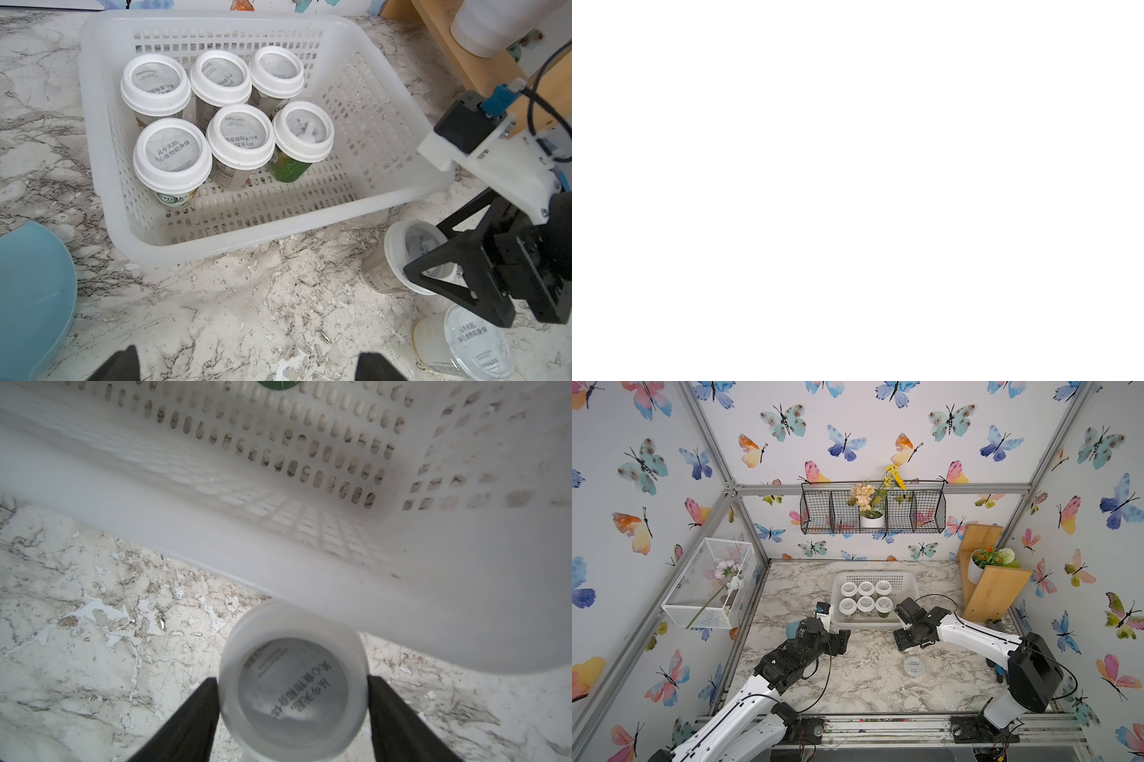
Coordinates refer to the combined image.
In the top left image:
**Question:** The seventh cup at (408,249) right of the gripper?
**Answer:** Yep.

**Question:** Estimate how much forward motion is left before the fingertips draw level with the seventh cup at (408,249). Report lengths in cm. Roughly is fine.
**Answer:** Around 17 centimetres.

